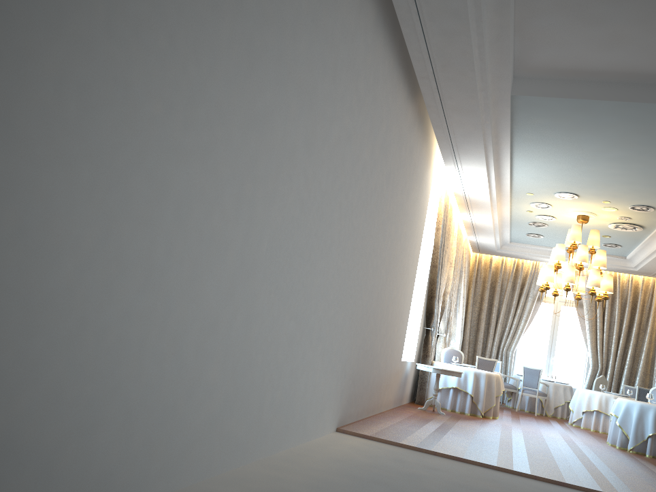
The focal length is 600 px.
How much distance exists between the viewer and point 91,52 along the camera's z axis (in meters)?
2.34

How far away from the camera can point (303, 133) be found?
14.8 ft

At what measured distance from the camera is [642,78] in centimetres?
701

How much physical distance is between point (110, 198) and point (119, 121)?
12.8 inches

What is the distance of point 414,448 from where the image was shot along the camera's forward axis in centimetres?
631

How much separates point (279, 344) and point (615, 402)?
27.8ft

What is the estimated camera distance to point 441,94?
7.32m

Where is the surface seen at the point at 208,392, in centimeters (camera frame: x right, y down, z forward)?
(-72, 88, 364)

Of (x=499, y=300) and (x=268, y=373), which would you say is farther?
(x=499, y=300)

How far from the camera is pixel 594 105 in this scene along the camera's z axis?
738 centimetres

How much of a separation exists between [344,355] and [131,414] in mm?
3751

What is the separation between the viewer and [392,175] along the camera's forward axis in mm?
7472

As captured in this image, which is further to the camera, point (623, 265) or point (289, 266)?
point (623, 265)

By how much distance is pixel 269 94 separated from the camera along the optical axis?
3.86 metres

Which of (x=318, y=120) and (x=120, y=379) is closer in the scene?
(x=120, y=379)

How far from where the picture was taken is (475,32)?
19.3 feet

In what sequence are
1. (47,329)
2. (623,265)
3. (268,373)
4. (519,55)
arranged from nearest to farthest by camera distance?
(47,329) < (268,373) < (519,55) < (623,265)

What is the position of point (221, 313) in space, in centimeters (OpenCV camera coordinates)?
(-64, 41, 365)

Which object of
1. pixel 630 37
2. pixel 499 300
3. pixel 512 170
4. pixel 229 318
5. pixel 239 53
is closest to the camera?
pixel 239 53

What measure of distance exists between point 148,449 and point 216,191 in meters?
1.41

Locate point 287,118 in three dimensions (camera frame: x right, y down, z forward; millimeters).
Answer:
(-280, -881, 4188)

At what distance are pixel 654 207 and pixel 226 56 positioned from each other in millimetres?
10007

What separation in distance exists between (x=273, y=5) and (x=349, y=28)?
1545mm
